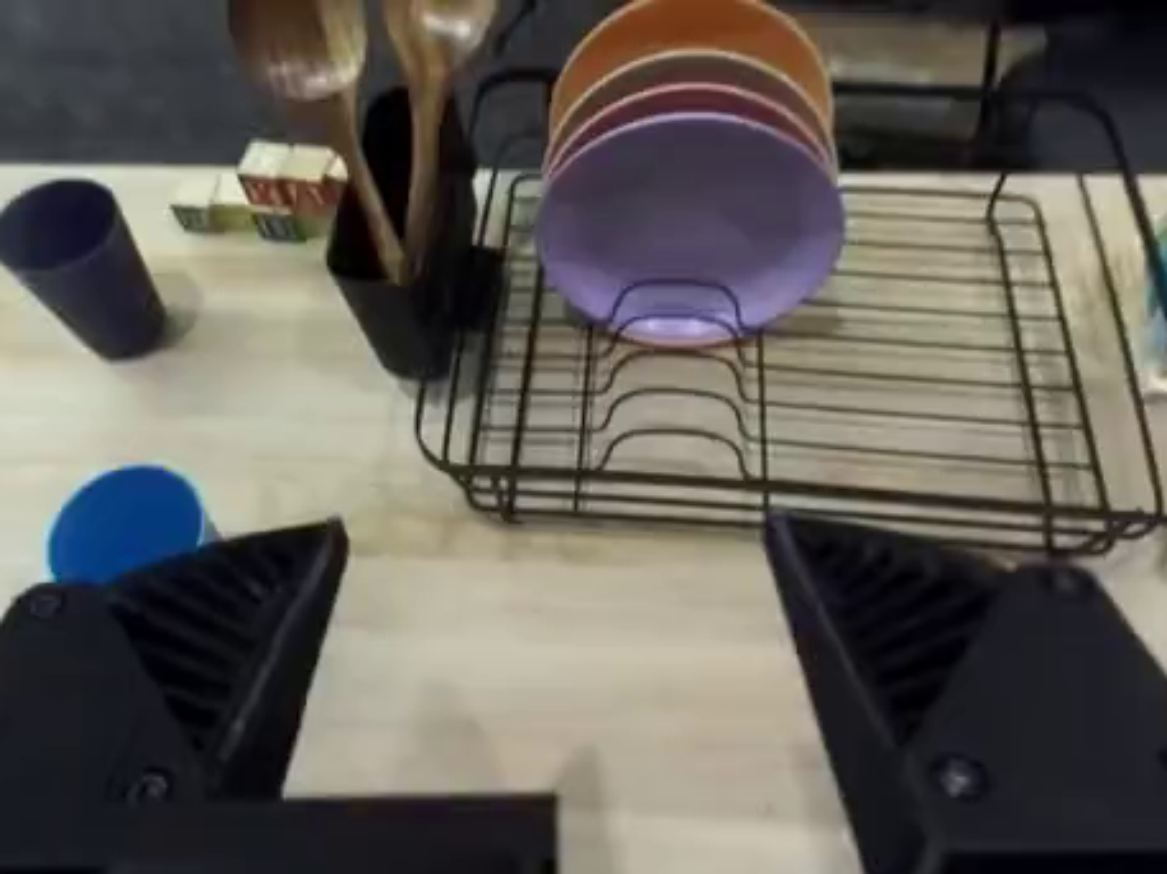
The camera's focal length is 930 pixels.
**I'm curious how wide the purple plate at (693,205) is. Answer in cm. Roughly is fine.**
17 centimeters

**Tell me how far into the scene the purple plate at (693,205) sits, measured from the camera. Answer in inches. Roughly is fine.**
21 inches

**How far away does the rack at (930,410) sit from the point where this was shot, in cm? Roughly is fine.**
58 centimeters

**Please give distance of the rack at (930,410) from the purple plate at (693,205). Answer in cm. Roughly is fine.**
20 centimeters

